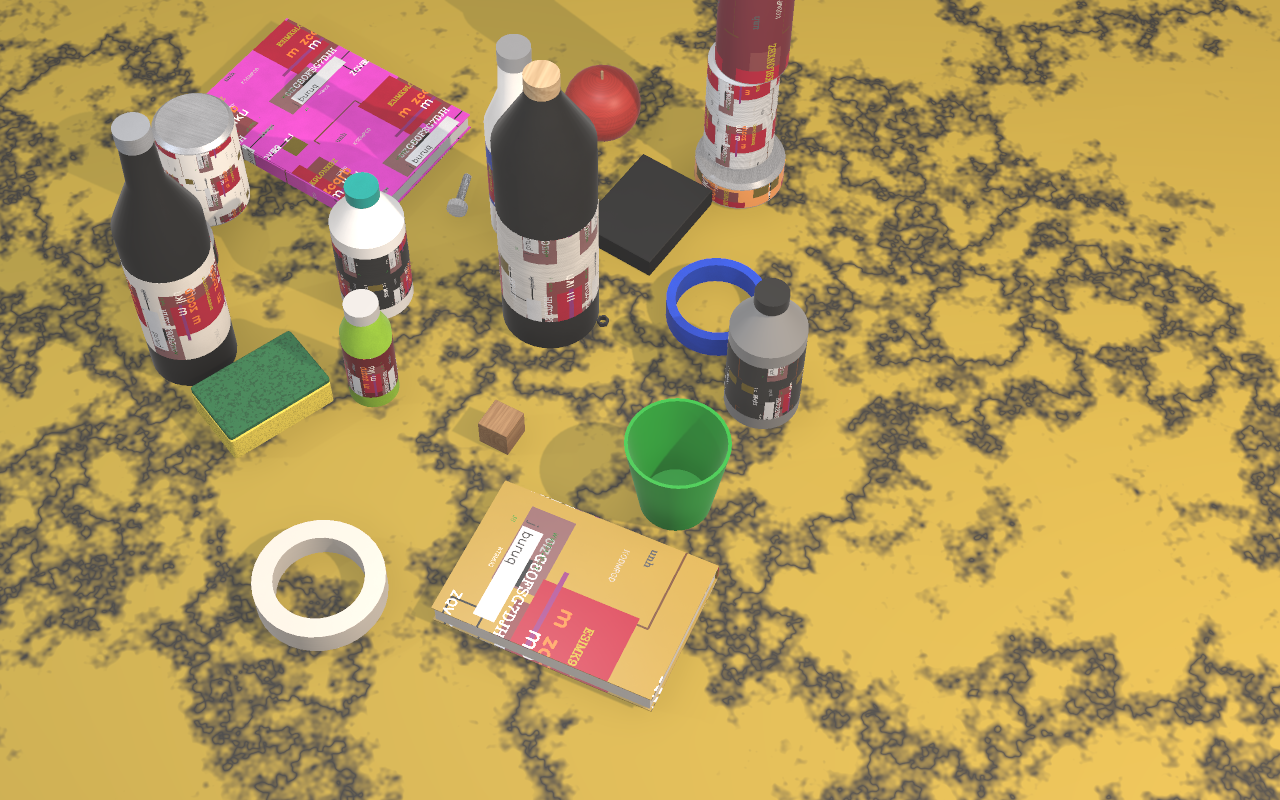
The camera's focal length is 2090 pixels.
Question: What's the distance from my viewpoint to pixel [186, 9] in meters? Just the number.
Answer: 2.11

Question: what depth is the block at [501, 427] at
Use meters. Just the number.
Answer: 1.80

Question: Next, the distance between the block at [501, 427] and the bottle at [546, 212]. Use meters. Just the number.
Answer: 0.20

